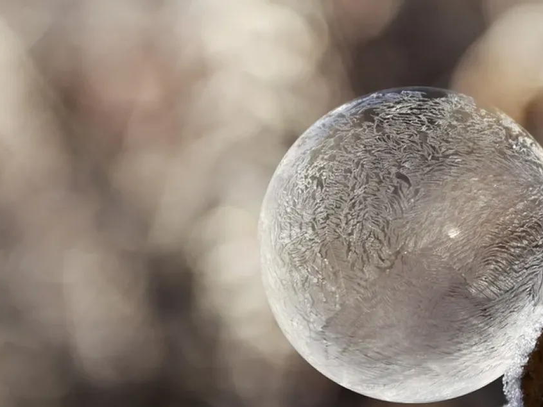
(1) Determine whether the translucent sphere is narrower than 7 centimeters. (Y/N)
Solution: Y.
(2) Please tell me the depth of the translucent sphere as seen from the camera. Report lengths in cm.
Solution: 8.6 centimeters.
